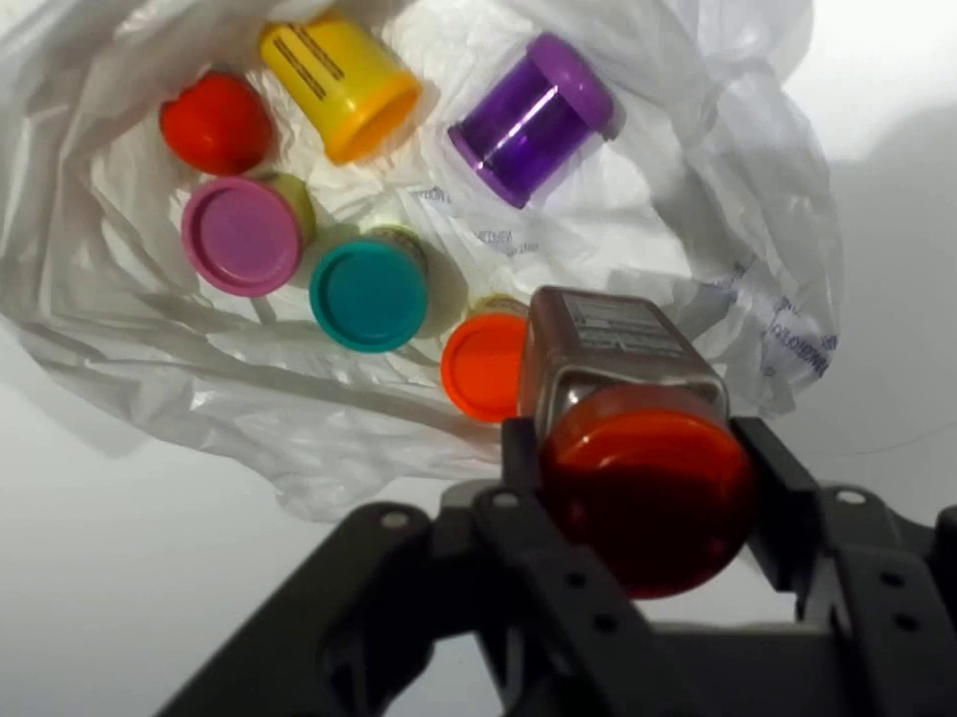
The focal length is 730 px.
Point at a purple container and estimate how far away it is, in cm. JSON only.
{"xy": [544, 108], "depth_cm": 29.2}
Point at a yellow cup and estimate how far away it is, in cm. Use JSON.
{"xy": [354, 91], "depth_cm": 28.8}
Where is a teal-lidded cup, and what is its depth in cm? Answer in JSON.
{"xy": [367, 292], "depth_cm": 31.7}
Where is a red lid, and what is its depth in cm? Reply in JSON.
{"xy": [646, 464], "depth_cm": 13.8}
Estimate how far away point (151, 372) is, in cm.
28.5
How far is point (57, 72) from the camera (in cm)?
24.1
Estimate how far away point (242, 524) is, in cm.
44.4
